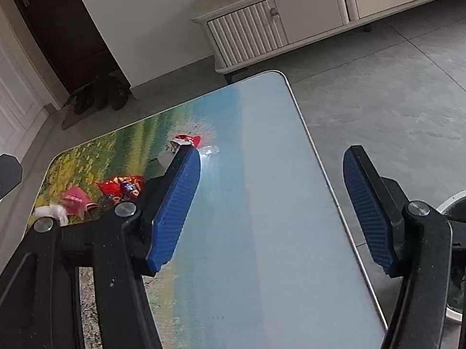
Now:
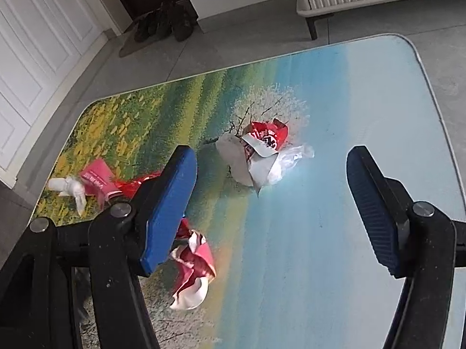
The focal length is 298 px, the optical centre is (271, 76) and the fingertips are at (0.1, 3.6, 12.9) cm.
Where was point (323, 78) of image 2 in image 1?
[225, 108]
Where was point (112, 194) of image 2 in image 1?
[90, 206]
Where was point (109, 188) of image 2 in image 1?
[88, 204]
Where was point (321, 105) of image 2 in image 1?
[224, 124]
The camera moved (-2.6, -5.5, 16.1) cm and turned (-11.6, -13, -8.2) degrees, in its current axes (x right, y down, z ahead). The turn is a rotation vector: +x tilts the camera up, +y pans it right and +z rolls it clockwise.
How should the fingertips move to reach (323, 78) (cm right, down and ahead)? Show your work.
In image 1: (225, 108)
Lens distortion: small
Without the rotation = (225, 108) rotated by (11.6, 13, 8.2) degrees = (293, 45)
Parallax in y = 45 − 78 = -33 px
Pixels from centre = 45 − 76 = -31 px
Depth = (focal length × move down − pixels from centre × move ahead) ÷ parallax = (298 × (-5.5) − (-31) × 16.1) ÷ (-33) = (-1639 − (-499.1)) ÷ (-33) = -1139.9 ÷ (-33) = 34.5 cm
Right of the camera = (x − centre x) × depth ÷ focal length = (323 − 271) × 34.5 ÷ 298 = 6.0 cm
Down from the camera = (y − centre y) × depth ÷ focal length = (78 − 76) × 34.5 ÷ 298 = 0.2 cm
From the fingertips = (right, down, depth) − fingertips = (6.0, 0.2, 34.5) − (0.1, 3.6, 12.9) = (5.9, -3.4, 21.6) cm
Between the fingers? no
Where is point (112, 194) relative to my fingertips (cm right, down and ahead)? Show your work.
In image 1: (90, 206)
Lens distortion: too large to triangulate
Depth ≈ 28.8 cm
Right of the camera ≈ -18.4 cm
Down from the camera ≈ 13.6 cm
From the fingertips = (right, down, depth) − fingertips = (-18.4, 13.6, 28.8) − (0.1, 3.6, 12.9) = (-18.5, 10.0, 15.9) cm
Between the fingers? no
